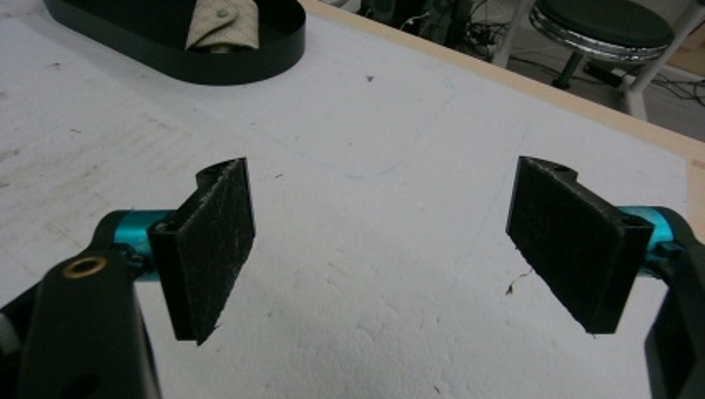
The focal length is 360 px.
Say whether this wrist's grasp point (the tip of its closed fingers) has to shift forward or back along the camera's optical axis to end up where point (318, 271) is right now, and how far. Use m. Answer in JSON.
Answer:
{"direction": "forward", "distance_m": 0.089}

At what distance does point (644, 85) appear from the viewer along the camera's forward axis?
4.956 ft

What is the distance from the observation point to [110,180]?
0.755 ft

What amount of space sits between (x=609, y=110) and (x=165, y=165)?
1.321ft

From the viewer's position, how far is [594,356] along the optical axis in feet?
0.599

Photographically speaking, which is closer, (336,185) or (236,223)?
(236,223)

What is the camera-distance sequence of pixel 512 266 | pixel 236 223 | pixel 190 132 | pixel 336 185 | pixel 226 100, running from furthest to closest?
pixel 226 100 > pixel 190 132 > pixel 336 185 > pixel 512 266 > pixel 236 223

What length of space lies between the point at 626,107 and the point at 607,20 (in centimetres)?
88.7

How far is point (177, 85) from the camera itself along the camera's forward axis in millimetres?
305

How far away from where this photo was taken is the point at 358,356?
0.173 meters

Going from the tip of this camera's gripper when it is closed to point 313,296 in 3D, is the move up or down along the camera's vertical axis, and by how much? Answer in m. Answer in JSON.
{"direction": "down", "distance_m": 0.045}

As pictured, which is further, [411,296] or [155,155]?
[155,155]

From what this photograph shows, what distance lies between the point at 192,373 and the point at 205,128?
0.175 metres

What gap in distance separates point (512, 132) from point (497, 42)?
1771mm

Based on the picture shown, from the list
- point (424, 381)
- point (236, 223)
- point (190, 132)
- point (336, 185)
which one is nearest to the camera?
point (236, 223)

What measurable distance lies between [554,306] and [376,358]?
105 millimetres

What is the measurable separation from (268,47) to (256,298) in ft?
0.700

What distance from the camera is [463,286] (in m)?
0.203

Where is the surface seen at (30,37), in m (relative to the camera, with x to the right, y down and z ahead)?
(-0.299, -0.151, 0.335)

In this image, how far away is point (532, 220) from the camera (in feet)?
0.331

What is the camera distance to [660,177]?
28.1 cm

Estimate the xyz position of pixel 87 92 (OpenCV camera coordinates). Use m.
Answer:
(-0.213, -0.086, 0.289)

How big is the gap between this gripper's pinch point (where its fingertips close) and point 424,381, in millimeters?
99

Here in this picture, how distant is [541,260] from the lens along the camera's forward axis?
0.320ft

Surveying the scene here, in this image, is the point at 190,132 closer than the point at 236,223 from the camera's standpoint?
No

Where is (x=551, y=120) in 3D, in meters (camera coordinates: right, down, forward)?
(0.176, -0.070, 0.318)

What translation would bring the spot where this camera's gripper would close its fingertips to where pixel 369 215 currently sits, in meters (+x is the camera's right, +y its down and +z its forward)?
(0.003, 0.004, 0.118)
